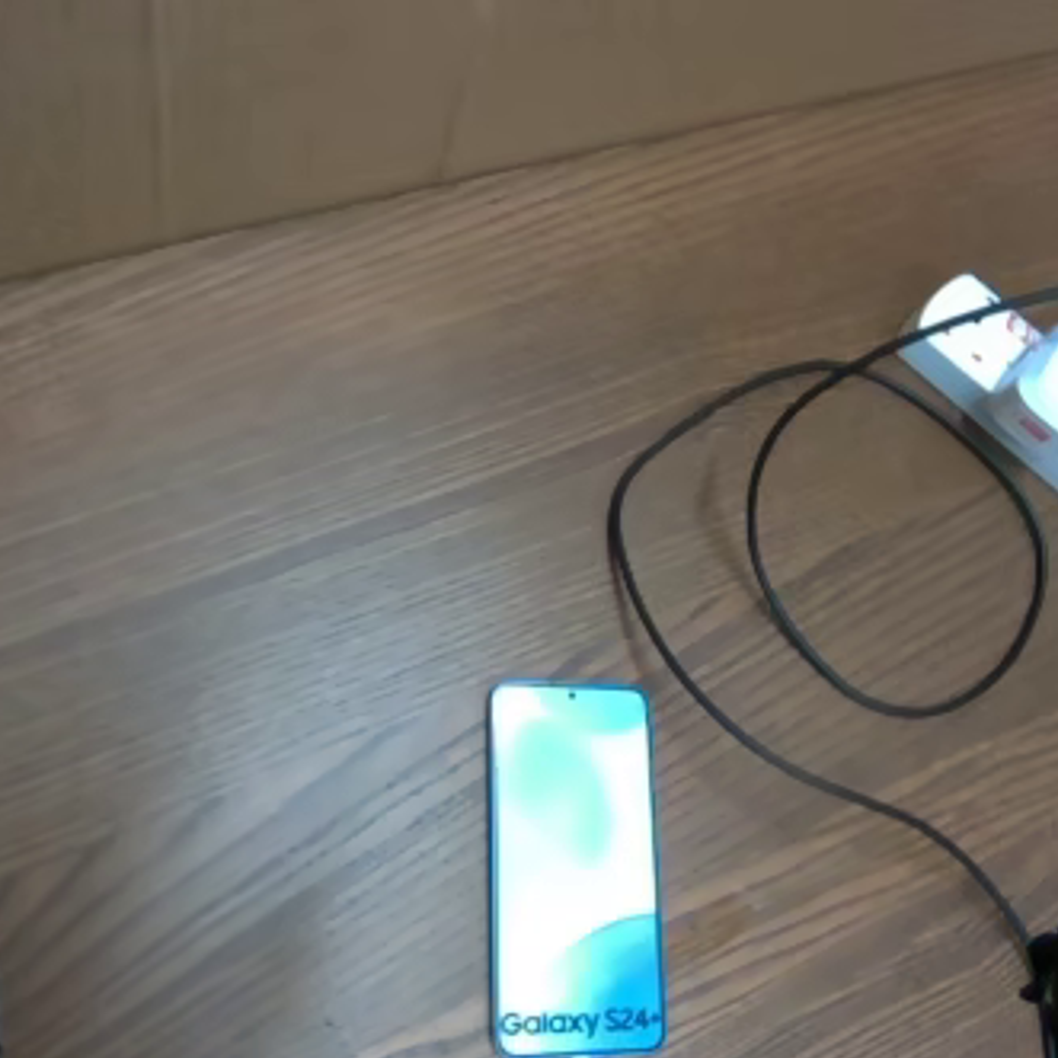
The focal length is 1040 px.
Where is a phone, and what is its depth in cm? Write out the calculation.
Position in the image: (576, 973)
Endpoints: (568, 686), (580, 1057)
Size in the image = sqrt((580 - 568)^2 + (1057 - 686)^2) = 371 px
True size ≈ 15.7 cm
Distance from the camera = focal length * true size / size in the image = 1040 * 15.7 / 371 = 44.0 cm
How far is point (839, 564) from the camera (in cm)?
54.3
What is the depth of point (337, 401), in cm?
50.1
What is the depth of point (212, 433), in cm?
48.1
